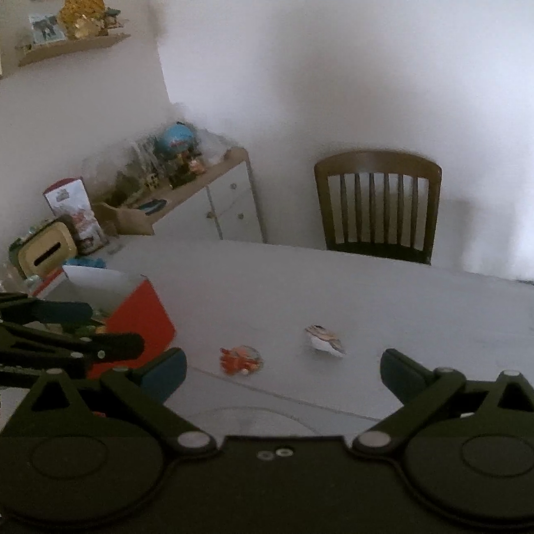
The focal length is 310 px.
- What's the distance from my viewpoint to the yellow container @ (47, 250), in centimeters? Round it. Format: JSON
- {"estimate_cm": 62}
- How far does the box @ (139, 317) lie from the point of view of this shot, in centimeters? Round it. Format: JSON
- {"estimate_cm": 37}
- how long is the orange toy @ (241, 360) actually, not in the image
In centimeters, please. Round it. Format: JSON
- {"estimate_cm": 6}
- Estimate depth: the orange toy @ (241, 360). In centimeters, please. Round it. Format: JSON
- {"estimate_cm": 37}
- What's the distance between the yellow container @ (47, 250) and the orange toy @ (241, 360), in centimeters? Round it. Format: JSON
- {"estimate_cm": 65}
